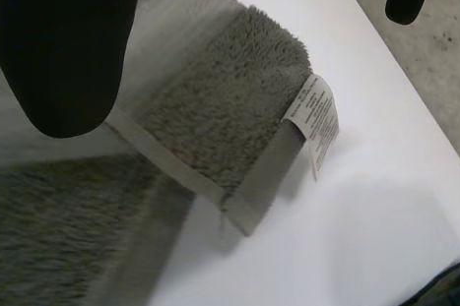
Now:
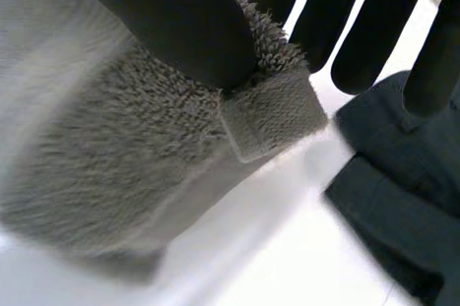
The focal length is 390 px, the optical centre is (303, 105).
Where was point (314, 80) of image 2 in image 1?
[327, 256]
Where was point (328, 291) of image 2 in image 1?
out of view
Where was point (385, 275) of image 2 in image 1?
out of view
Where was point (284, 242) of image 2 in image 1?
out of view
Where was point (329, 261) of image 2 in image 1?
out of view
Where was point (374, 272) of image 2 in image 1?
out of view
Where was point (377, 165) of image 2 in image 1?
out of view
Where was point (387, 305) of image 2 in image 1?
out of view
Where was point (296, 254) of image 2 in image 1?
out of view
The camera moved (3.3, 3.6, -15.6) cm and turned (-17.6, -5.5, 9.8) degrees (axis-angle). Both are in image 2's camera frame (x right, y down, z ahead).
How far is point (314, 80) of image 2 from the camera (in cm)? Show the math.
Same point in image 1: (327, 256)
Lens distortion: small
Without the rotation = (327, 256) rotated by (17.6, 5.5, -9.8) degrees = (376, 122)
Disparity in x = 376 - 314 = 62 px
Pixels from centre = 376 - 303 = 73 px
Depth = (focal length * move right - pixels from centre * move ahead) / disparity = (390 * 3.3 - 73 * (-15.6)) / 62 = (1287 - (-1138.8)) / 62 = 2425.8 / 62 = 39.1 cm
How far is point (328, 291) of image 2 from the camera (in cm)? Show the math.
Same point in image 1: out of view, so can't triangulate
Depth by eye ≈ 28.4 cm
